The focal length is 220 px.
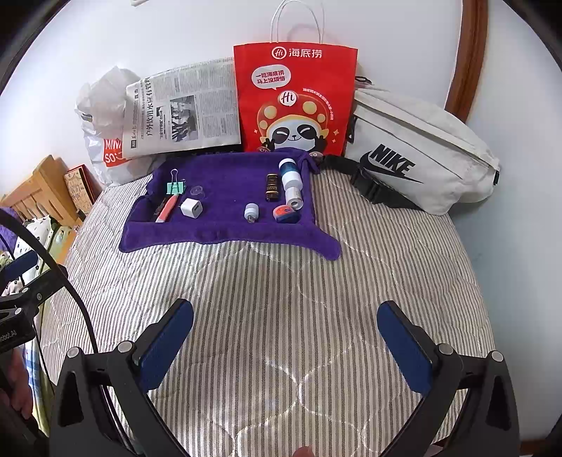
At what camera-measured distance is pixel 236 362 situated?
23.1cm

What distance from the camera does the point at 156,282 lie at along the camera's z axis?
11.65 inches

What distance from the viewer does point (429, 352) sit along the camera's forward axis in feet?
0.20

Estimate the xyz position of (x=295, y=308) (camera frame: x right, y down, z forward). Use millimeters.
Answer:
(13, 92, 277)

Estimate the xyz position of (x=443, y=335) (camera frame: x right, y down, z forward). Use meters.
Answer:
(0.239, 0.145, 0.238)

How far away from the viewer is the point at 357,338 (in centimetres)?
24.8

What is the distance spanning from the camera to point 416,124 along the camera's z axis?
0.30 m

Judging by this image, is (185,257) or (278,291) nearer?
(278,291)

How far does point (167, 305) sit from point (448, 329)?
428 millimetres

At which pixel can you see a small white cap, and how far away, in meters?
(252,212), 0.348 meters

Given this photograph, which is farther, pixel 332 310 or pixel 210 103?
pixel 210 103

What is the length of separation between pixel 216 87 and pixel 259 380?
498mm

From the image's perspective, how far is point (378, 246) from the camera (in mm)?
335

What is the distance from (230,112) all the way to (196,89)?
9.3 centimetres

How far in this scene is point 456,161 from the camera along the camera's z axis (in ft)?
0.91

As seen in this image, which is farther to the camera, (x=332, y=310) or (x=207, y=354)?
(x=332, y=310)

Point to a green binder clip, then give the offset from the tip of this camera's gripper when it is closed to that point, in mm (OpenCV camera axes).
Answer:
(176,187), offset (-229, -144, 275)

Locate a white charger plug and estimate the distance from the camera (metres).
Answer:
[192, 207], 0.351 metres

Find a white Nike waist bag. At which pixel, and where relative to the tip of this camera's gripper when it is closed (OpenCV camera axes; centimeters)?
(421, 151), offset (24.8, -19.6, 18.8)

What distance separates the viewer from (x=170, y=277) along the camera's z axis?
0.992ft

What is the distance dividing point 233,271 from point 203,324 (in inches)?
3.58

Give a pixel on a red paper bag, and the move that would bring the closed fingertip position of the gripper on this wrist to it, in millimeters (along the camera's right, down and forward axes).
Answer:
(294, 102), offset (17, -304, 236)

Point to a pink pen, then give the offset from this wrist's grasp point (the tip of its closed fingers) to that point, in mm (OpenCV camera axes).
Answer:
(167, 208), offset (-226, -94, 239)
